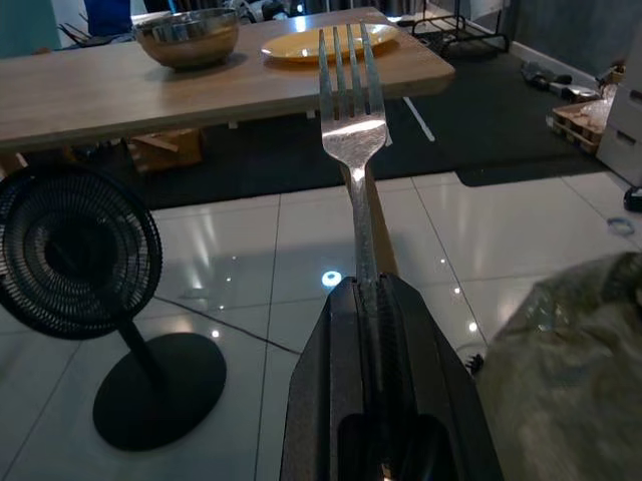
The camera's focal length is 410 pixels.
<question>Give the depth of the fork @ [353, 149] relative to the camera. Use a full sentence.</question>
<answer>The distance between the lens and the fork @ [353, 149] is 0.131 m.</answer>
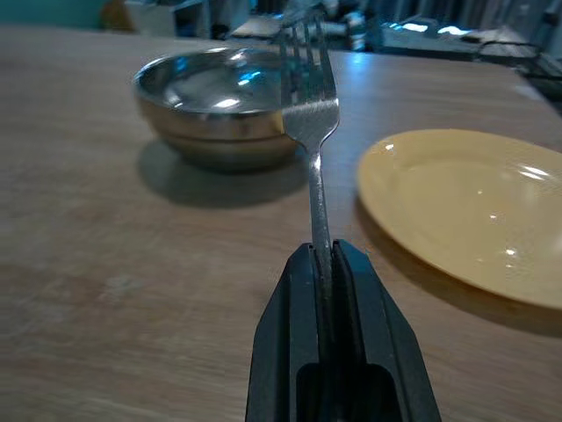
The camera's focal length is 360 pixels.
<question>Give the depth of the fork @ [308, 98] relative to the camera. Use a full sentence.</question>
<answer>The distance between the lens and the fork @ [308, 98] is 0.155 m.</answer>
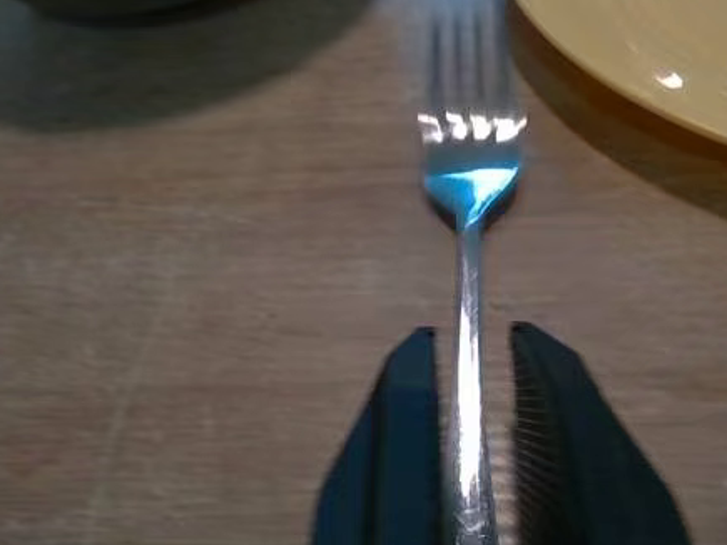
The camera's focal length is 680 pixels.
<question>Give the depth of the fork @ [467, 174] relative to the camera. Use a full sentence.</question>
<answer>The distance between the lens and the fork @ [467, 174] is 0.145 m.</answer>
